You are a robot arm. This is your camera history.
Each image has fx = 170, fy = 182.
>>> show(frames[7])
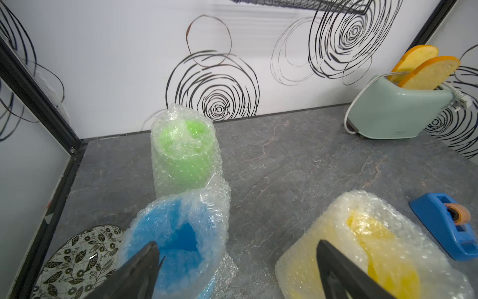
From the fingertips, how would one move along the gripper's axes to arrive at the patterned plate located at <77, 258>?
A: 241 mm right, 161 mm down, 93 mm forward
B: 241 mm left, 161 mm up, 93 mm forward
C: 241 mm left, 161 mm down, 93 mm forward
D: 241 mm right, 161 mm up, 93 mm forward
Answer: C
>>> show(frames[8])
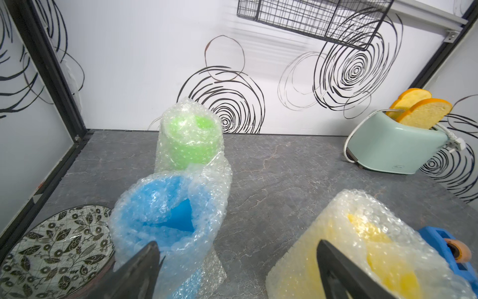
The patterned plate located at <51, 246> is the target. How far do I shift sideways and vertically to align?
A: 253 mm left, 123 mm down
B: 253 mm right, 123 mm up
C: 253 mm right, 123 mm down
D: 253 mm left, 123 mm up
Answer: A
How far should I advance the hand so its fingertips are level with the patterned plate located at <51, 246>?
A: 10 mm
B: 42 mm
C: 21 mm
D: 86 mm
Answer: D
